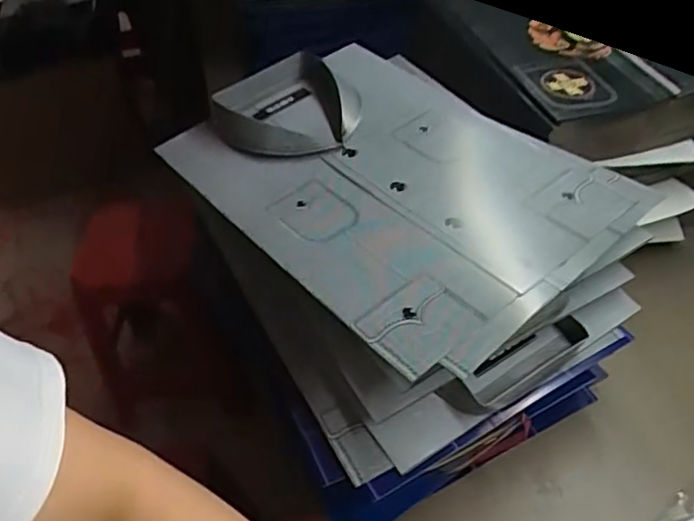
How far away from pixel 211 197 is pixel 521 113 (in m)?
0.389

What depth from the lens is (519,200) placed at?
516mm

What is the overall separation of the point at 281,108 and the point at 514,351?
0.359m

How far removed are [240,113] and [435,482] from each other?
42.7cm

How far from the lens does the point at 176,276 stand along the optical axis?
1.514 meters

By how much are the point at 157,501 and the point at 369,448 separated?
7.66 inches

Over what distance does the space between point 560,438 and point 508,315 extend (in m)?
0.227

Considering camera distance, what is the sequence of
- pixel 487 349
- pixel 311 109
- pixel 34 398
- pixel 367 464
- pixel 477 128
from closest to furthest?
pixel 34 398, pixel 487 349, pixel 367 464, pixel 477 128, pixel 311 109

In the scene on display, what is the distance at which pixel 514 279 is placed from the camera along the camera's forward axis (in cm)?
45.9

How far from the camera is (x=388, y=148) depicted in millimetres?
581

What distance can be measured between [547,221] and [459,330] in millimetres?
148

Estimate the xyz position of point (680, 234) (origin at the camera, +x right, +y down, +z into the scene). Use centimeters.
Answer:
(41.8, -3.2, 73.5)

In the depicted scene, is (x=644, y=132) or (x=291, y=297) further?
(x=644, y=132)

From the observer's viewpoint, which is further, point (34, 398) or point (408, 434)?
point (408, 434)

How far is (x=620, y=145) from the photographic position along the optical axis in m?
0.639

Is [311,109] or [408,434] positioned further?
[311,109]

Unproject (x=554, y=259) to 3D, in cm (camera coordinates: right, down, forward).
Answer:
(16.8, -0.1, 47.3)

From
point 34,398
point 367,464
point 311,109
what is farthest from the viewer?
point 311,109

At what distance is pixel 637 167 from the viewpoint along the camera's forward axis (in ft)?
2.168

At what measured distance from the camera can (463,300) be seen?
0.454 meters

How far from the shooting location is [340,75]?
669 mm

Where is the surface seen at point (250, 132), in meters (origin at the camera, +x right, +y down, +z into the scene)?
(-0.100, -0.133, 0.610)

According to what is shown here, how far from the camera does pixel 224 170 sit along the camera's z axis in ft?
1.939
